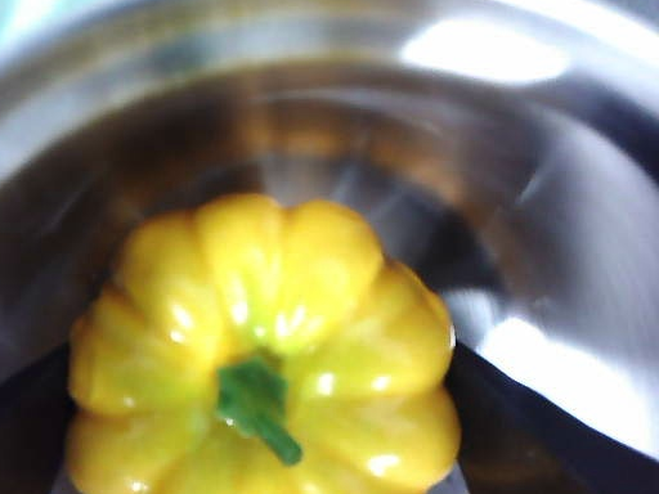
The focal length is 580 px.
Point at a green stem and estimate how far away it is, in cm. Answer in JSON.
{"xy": [259, 404], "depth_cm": 9.1}
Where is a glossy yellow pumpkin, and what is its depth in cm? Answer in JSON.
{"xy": [261, 358], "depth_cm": 9.6}
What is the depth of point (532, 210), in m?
0.145
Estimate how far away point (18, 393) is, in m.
0.098
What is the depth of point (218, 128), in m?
0.130
